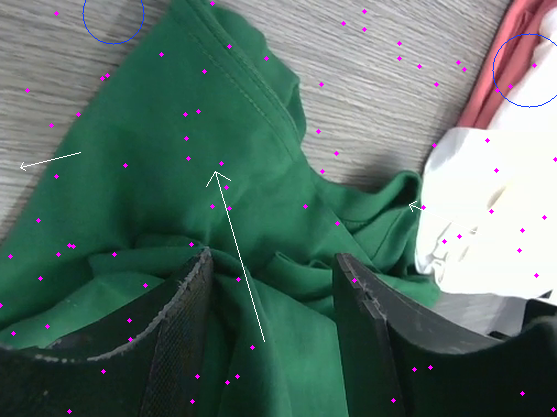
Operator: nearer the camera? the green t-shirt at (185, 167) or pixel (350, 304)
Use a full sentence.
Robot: Weighing the green t-shirt at (185, 167) against pixel (350, 304) for camera distance, the nearer is pixel (350, 304).
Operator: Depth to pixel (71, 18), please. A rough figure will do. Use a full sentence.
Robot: Pixel (71, 18) is at a depth of 0.15 m.
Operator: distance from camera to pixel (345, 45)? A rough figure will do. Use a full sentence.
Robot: Measured from the camera, pixel (345, 45) is 0.22 m away.
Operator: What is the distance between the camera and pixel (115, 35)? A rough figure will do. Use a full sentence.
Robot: Pixel (115, 35) has a depth from the camera of 0.16 m.
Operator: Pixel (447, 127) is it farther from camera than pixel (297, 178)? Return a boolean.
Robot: true
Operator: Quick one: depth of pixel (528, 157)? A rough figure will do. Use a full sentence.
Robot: Pixel (528, 157) sits 0.28 m from the camera.
